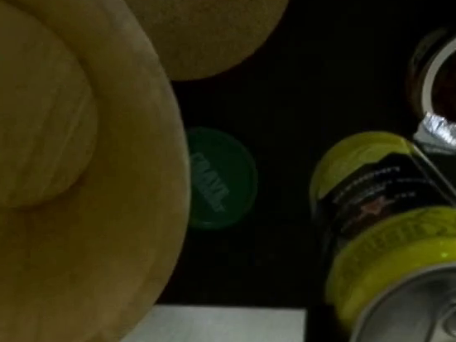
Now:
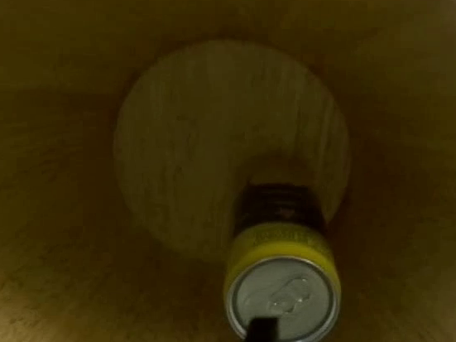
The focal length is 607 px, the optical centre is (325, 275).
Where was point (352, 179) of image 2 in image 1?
[91, 164]
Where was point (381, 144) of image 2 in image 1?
[115, 142]
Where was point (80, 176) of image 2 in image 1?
out of view
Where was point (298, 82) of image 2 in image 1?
[64, 65]
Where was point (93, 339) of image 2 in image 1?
out of view
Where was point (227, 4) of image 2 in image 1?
out of view
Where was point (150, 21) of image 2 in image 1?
out of view
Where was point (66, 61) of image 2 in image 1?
out of view
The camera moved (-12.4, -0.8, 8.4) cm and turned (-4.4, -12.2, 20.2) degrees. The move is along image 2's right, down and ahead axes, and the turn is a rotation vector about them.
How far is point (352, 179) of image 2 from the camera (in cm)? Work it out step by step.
Match in image 1: (91, 164)
Lens distortion: small
Without the rotation = (91, 164) rotated by (4.4, 12.2, -20.2) degrees = (196, 186)
Disparity in x = 196 - 352 = -156 px
Pixels from centre = 196 - 325 = -129 px
Depth = (focal length * move right - pixels from centre * move ahead) / disparity = (607 * (-12.4) - (-129) * 8.4) / (-156) = (-7526.8 - (-1083.6)) / (-156) = -6443.2 / (-156) = 41.3 cm
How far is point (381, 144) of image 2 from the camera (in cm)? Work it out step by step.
Match in image 1: (115, 142)
Lens distortion: small
Without the rotation = (115, 142) rotated by (4.4, 12.2, -20.2) degrees = (208, 158)
Disparity in x = 208 - 381 = -173 px
Pixels from centre = 208 - 325 = -117 px
Depth = (focal length * move right - pixels from centre * move ahead) / disparity = (607 * (-12.4) - (-117) * 8.4) / (-173) = (-7526.8 - (-982.8)) / (-173) = -6544 / (-173) = 37.8 cm
